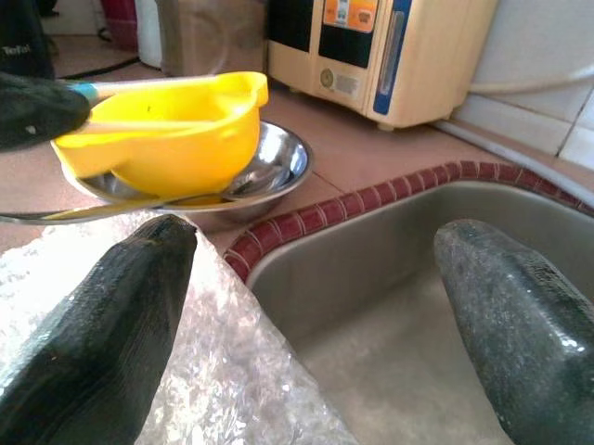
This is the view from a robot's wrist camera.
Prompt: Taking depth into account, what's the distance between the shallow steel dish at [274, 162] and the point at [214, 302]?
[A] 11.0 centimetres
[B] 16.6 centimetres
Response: B

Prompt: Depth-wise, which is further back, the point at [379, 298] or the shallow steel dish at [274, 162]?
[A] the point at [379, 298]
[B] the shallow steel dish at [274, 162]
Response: A

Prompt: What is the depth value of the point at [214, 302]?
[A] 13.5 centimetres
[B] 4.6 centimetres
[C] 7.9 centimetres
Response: A

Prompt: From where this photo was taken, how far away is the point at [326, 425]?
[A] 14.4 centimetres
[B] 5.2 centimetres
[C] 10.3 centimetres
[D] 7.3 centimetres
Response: C

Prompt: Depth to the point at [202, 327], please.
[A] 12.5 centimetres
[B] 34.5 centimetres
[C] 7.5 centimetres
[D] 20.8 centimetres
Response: A

